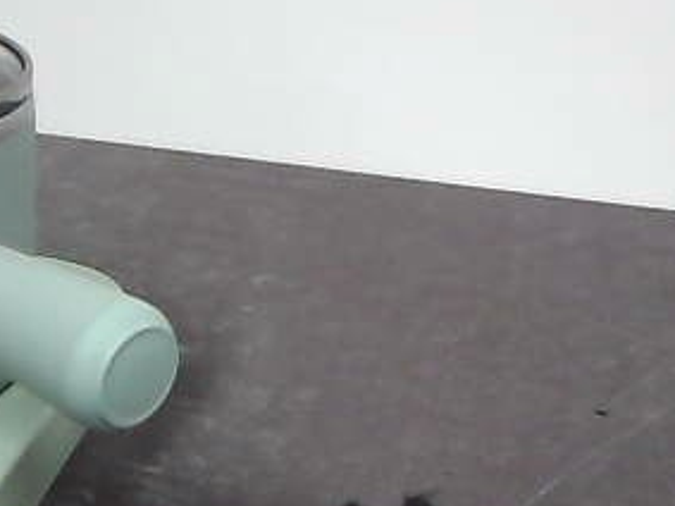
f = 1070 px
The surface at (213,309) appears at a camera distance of 52.6 cm.
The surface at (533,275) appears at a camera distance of 59.5 cm.
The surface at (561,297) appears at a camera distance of 57.0 cm.
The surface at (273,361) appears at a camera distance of 48.1 cm.
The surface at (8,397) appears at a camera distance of 33.4 cm.
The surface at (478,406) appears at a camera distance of 45.8 cm.
